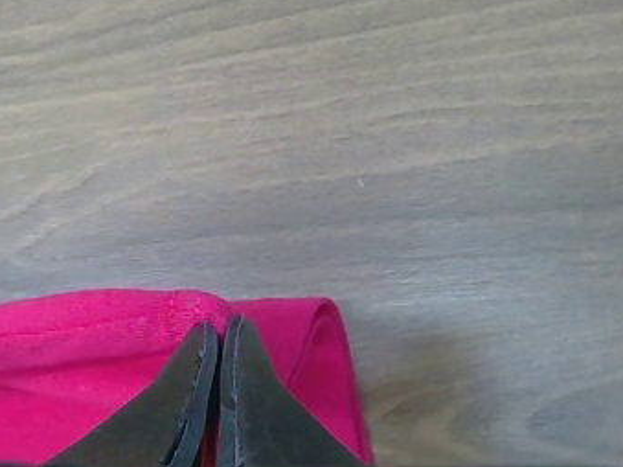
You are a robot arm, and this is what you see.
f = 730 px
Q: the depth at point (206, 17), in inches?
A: Roughly 9.8 in from the viewpoint.
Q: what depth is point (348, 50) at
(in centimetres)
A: The depth is 23.9 cm.
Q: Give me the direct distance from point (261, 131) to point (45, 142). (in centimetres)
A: It comes to 7.9 cm.
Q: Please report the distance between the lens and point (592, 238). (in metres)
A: That's 0.214 m.
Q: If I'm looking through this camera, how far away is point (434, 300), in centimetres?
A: Approximately 21.8 cm.
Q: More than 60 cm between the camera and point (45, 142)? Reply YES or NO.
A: NO
